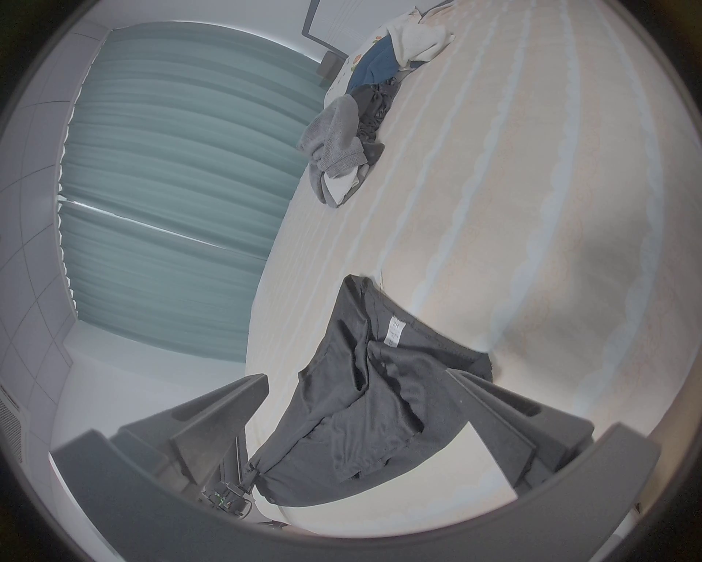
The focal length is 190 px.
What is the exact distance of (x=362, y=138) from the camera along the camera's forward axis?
30.3cm

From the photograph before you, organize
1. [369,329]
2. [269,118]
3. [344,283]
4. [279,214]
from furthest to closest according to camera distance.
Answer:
[279,214]
[269,118]
[344,283]
[369,329]

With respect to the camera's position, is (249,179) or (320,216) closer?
(320,216)

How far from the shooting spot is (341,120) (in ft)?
0.953

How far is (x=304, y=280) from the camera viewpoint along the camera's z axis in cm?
47.1

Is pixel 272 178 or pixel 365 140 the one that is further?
pixel 272 178

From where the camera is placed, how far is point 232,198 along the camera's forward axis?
1.291 m

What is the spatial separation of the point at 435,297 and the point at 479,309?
4.3cm

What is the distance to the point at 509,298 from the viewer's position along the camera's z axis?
0.354 ft

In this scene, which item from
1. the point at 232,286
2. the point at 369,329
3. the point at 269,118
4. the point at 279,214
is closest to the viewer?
the point at 369,329

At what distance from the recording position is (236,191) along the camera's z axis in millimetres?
1274

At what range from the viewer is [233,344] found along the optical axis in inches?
82.05

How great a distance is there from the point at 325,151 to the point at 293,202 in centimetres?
83.2

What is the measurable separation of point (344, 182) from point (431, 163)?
18.4 centimetres

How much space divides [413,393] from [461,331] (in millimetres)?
66

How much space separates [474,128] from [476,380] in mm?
241

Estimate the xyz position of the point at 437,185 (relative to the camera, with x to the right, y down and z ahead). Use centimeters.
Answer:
(9.6, -10.6, 18.5)

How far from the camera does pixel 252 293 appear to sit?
1826mm

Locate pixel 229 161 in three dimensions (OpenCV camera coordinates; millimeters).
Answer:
(-909, -904, 1129)

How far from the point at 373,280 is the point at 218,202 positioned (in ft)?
5.315

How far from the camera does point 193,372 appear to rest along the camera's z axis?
1.786 metres

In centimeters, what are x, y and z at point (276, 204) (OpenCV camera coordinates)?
(-61.2, -63.7, 145.4)

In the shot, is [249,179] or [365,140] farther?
[249,179]
